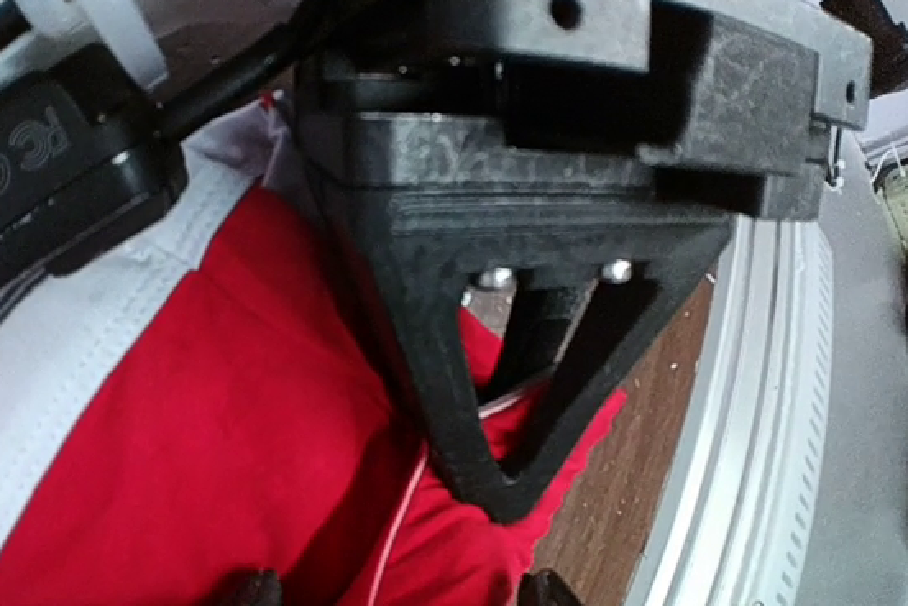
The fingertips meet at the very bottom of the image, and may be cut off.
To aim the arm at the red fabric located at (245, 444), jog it 2.8 cm left and 2.6 cm up.
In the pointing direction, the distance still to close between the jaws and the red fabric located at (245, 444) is 1.3 cm.
